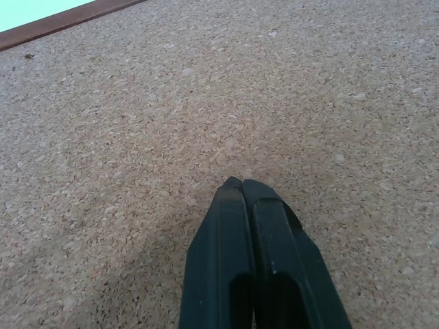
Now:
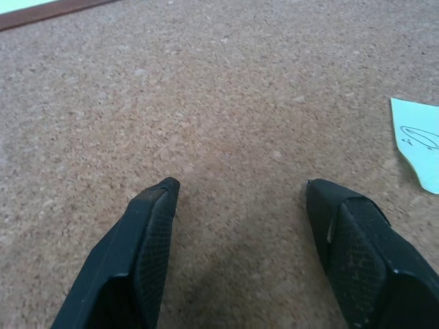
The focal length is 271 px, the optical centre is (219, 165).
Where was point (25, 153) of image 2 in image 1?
[82, 159]
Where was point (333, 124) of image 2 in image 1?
[399, 123]
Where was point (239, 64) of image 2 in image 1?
[291, 59]
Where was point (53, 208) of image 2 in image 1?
[115, 215]
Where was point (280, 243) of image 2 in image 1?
[350, 255]
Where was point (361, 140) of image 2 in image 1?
[434, 141]
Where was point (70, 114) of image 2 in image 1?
[123, 117]
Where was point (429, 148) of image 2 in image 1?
out of view
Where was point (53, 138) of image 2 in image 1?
[108, 143]
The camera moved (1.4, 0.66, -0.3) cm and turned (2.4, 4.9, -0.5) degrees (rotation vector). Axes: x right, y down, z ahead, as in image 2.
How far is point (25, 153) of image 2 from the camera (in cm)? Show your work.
Match in image 1: (82, 159)
Lens distortion: small
Without the rotation = (82, 159) rotated by (-2.4, -4.9, 0.5) degrees = (52, 169)
Parallax in x = 52 - 25 = 27 px
Pixels from centre = 52 - 219 = -167 px
Depth = (focal length * move right - pixels from centre * move ahead) / parallax = (271 * 1.4 - (-167) * (-0.3)) / 27 = (379.4 - 50.1) / 27 = 329.3 / 27 = 12.2 cm
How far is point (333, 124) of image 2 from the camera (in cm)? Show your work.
Match in image 1: (399, 123)
Lens distortion: small
Without the rotation = (399, 123) rotated by (-2.4, -4.9, 0.5) degrees = (367, 138)
Parallax in x = 367 - 333 = 34 px
Pixels from centre = 367 - 219 = 148 px
Depth = (focal length * move right - pixels from centre * move ahead) / parallax = (271 * 1.4 - 148 * (-0.3)) / 34 = (379.4 - (-44.4)) / 34 = 423.8 / 34 = 12.5 cm
